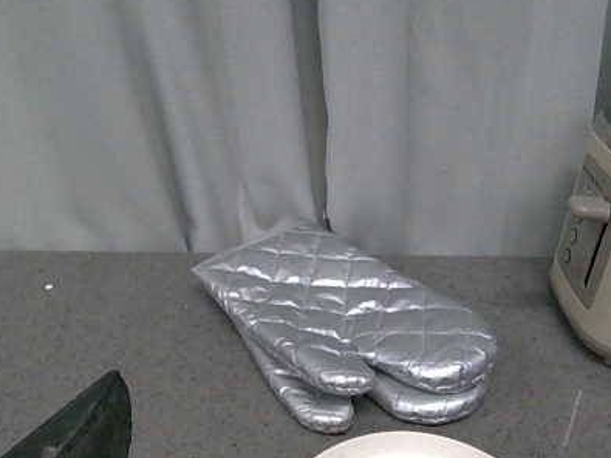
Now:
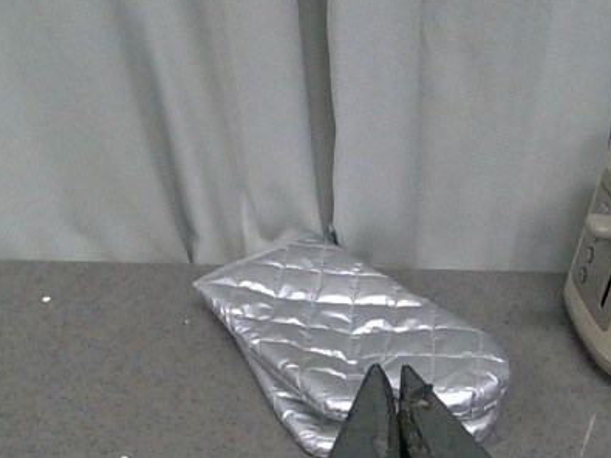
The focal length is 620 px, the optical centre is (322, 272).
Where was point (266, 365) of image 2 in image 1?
[263, 345]
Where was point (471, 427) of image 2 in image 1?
[459, 400]
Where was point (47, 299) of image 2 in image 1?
[49, 287]
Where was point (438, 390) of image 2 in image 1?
[428, 365]
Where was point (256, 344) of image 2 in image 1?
[253, 324]
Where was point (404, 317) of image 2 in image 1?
[396, 298]
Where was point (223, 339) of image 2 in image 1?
[221, 322]
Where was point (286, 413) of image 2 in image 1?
[283, 389]
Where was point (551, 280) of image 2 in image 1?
[539, 264]
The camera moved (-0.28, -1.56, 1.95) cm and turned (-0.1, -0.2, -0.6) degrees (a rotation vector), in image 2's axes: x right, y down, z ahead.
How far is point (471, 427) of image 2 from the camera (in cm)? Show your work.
In image 1: (459, 400)
Lens distortion: small
Without the rotation = (459, 400) rotated by (0.1, 0.2, 0.6) degrees = (460, 400)
Parallax in y = 400 - 427 = -27 px
Pixels from centre = 400 - 272 = 128 px
Depth = (focal length * move down - pixels from centre * move ahead) / parallax = (620 * (-1.56) - 128 * 1.95) / (-27) = (-967.2 - 249.6) / (-27) = -1216.8 / (-27) = 45.1 cm
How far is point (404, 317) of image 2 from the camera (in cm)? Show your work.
In image 1: (396, 298)
Lens distortion: small
Without the rotation = (396, 298) rotated by (0.1, 0.2, 0.6) degrees = (398, 298)
Parallax in y = 298 - 317 = -19 px
Pixels from centre = 298 - 272 = 26 px
Depth = (focal length * move down - pixels from centre * move ahead) / parallax = (620 * (-1.56) - 26 * 1.95) / (-19) = (-967.2 - 50.7) / (-19) = -1017.9 / (-19) = 53.6 cm
